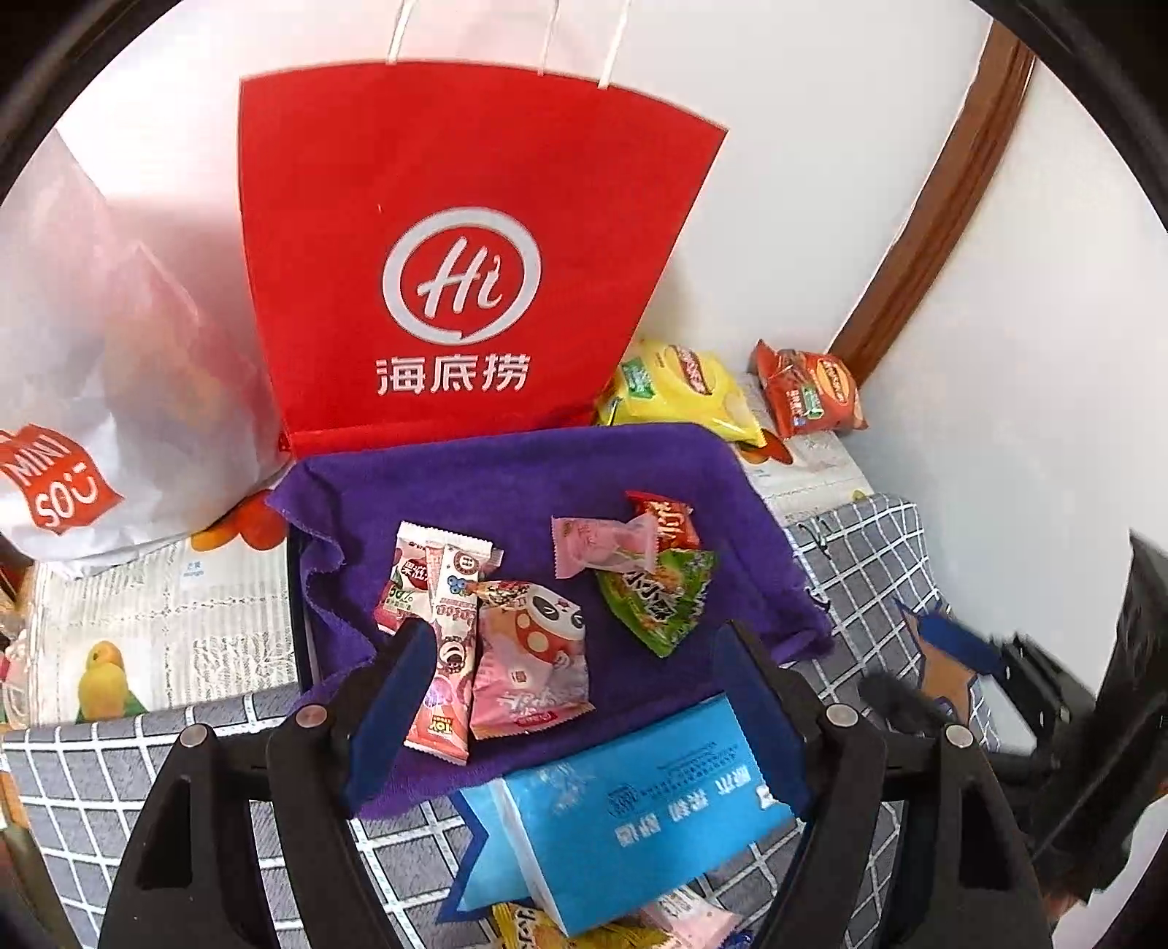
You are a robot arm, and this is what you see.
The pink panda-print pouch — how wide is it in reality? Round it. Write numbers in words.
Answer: Two inches
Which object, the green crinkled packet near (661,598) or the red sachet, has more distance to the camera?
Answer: The red sachet
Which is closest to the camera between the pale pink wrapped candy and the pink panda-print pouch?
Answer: The pink panda-print pouch
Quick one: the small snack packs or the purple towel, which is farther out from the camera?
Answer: The purple towel
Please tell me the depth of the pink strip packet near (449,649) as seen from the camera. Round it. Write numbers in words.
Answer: Eight inches
